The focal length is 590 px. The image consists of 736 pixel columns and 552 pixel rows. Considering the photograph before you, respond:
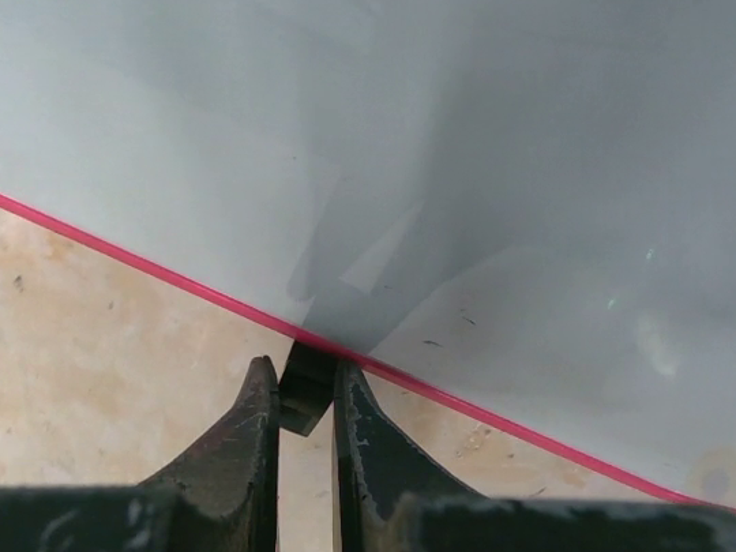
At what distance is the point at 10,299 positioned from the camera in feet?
0.56

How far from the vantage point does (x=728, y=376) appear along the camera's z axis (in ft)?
0.51

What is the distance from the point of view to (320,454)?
130 millimetres

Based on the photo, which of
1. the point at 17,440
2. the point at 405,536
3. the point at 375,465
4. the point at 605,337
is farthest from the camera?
the point at 17,440

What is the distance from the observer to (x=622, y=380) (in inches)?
6.32

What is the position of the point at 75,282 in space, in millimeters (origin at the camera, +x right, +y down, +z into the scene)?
(-87, 2, 169)

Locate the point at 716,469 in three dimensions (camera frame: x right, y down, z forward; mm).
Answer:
(96, 54, 166)

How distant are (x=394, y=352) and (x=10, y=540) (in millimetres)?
138

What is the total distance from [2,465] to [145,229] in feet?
0.33

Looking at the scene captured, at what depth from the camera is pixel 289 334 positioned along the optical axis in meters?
0.17

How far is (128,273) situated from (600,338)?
5.19 inches

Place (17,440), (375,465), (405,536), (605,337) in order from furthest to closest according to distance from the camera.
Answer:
(17,440)
(605,337)
(375,465)
(405,536)

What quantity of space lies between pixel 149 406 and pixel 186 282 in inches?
1.72

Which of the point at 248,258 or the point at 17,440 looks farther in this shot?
the point at 17,440

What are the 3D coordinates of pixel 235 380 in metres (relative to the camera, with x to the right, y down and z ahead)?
(-0.040, 0.032, 0.175)

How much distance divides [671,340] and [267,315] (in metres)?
0.11

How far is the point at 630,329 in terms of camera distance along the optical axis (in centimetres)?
15.4

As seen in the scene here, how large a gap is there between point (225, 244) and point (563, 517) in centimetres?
13.6

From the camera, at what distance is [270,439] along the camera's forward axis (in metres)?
0.09

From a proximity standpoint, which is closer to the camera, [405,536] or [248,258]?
[405,536]

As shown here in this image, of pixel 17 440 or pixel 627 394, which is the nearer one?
pixel 627 394

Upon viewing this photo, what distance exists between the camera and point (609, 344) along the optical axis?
0.16 m

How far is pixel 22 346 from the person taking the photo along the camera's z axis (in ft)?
0.57
